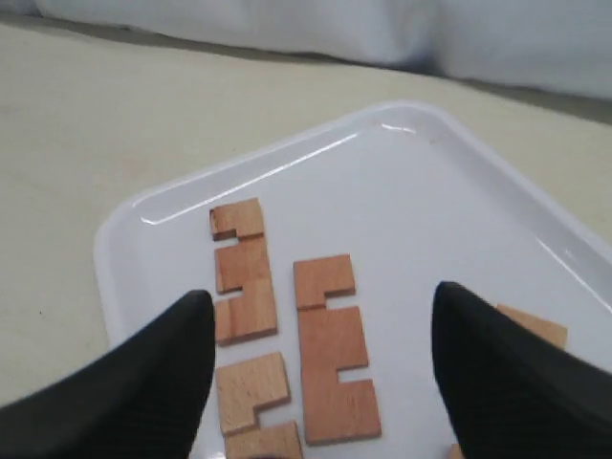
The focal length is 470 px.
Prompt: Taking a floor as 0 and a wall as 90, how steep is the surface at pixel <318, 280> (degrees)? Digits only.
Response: 1

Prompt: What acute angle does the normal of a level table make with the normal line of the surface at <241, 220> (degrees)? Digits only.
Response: 2

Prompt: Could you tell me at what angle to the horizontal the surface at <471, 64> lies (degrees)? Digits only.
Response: 81

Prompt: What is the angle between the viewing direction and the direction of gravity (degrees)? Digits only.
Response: 42

